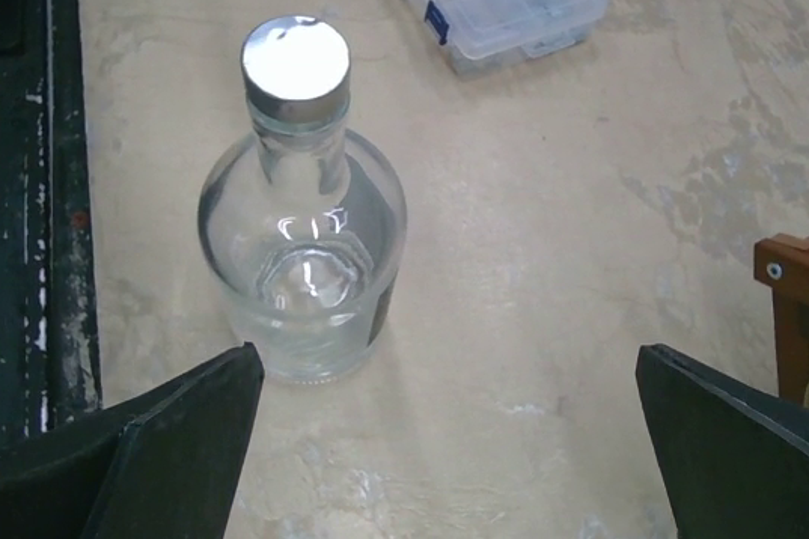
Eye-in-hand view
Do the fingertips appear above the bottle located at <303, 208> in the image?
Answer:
No
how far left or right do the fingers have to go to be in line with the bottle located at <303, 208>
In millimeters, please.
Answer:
Left 56 mm
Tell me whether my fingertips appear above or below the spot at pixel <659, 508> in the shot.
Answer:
Above
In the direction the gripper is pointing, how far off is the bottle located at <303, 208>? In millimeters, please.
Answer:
102 mm
